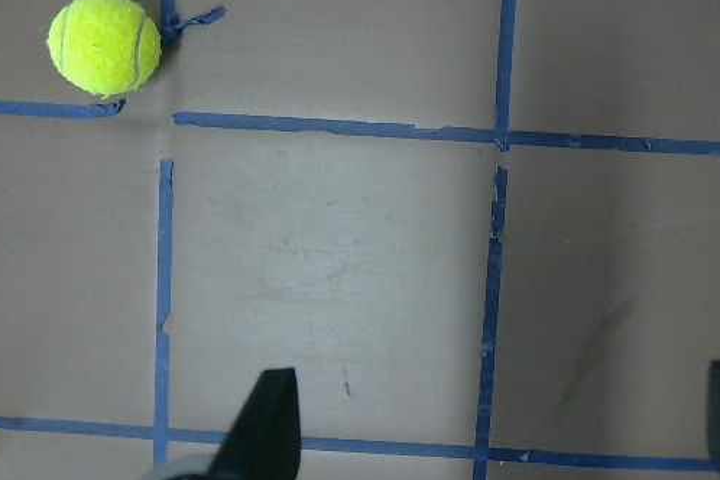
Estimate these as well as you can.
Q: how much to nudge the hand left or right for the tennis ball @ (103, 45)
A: It comes to 227 millimetres to the left.
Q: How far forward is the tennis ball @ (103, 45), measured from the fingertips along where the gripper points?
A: About 264 millimetres.
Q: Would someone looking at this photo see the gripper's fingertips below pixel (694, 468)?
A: No.
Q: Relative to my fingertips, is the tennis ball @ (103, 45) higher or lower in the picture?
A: In the picture, the tennis ball @ (103, 45) appears higher than the fingertips.
